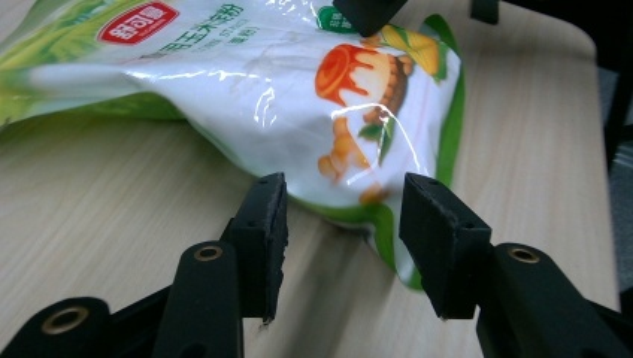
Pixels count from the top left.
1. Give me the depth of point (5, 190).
That's 5.3 inches.
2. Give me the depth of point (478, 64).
That's 8.2 inches.
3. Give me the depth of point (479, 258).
That's 2.8 inches.
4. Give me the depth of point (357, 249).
That's 5.3 inches.
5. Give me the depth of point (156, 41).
That's 5.5 inches.
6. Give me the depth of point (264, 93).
That's 4.6 inches.
